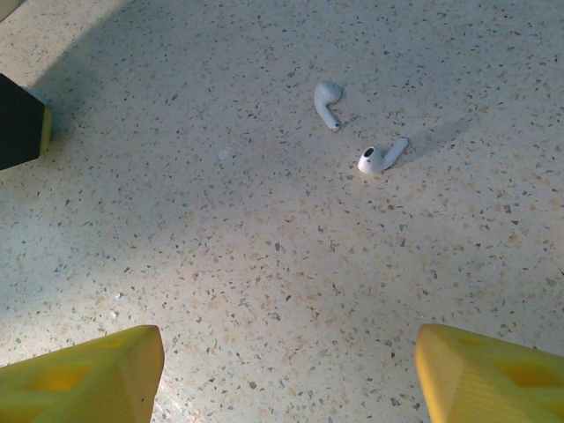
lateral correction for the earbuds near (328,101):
Right 26 millimeters
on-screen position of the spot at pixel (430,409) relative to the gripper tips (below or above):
Below
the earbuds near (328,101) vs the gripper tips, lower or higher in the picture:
Higher
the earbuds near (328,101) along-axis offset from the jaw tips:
155 millimeters
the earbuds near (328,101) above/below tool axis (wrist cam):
Up 41 millimeters
